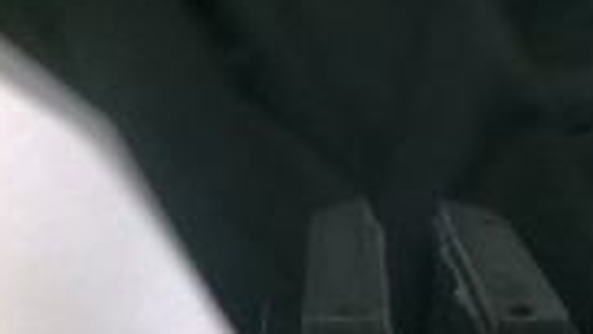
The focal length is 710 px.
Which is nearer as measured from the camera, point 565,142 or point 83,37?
point 565,142

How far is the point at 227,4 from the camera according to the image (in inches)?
6.07

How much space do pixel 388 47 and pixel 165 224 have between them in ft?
0.181

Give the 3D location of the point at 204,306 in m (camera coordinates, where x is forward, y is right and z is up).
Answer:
(0.124, -0.016, -0.024)

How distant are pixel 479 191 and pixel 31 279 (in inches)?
3.41

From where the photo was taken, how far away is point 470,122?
0.418 feet

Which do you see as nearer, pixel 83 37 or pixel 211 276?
pixel 211 276

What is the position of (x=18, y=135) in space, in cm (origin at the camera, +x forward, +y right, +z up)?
(16.0, -6.1, 0.7)

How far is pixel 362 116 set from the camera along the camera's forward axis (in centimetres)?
13.4

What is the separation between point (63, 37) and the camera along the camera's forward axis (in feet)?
0.530

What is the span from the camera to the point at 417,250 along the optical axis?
10.9 centimetres

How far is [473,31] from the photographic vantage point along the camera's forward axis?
140mm

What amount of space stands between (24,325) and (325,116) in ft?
0.225

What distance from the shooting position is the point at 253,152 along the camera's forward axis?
0.426ft

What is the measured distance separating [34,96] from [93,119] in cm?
2.0

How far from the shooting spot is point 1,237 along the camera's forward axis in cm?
14.6

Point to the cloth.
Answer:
[335, 34]
